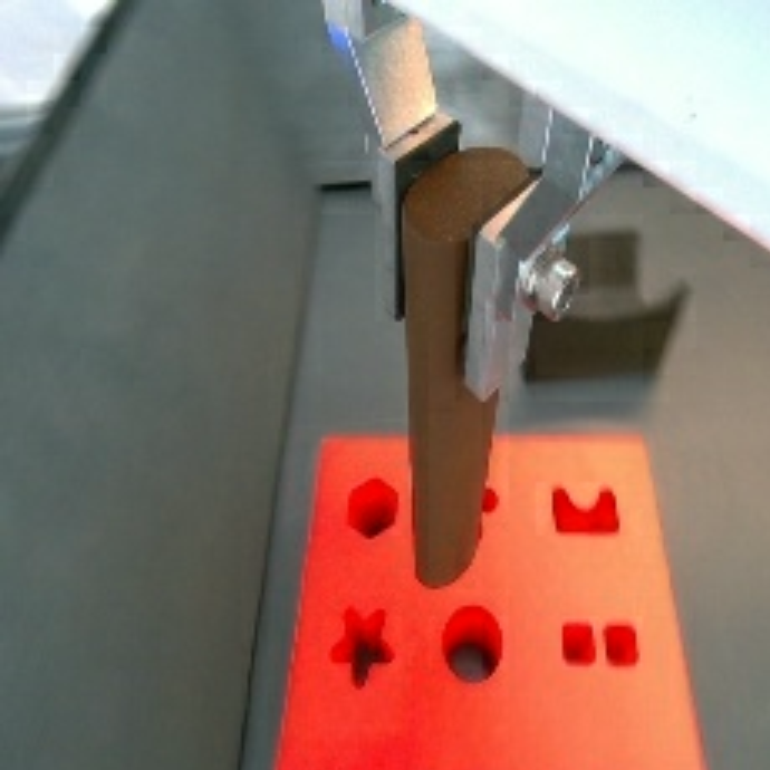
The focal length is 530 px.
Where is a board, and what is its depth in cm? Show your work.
Position in the image: (537, 721)
Edge pixels: (296, 646), (681, 646)
Apparent span = 681 - 296 = 385 px
Real span ≈ 22.7 cm
Depth = focal length · real span / apparent span = 530 · 22.7 / 385 = 31.2 cm
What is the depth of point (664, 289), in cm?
49.9
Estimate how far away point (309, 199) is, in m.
0.576
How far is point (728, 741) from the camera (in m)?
0.324
